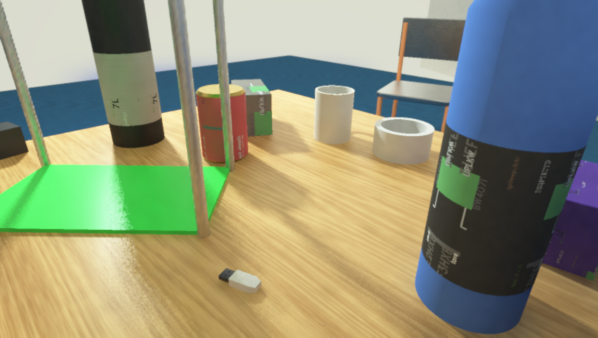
Query: The mug at pixel (333, 114) — depth, in inches? Round it.
Result: Roughly 25 in
Query: Tell me how far into the scene the can at pixel (214, 122) sits, measured from the camera. Measure in inches. Round it.
Result: Roughly 21 in
Query: What's the as-the-crow-flies distance from pixel (474, 163) to the can at pixel (214, 122), in inches? Round it.
Result: Roughly 15 in
Query: Range to the box at pixel (257, 107), in inches? Round it.
Result: Roughly 26 in
Query: Compared to pixel (474, 163), how much farther from the lens is pixel (422, 122), in inches? Round it.
Result: Roughly 15 in
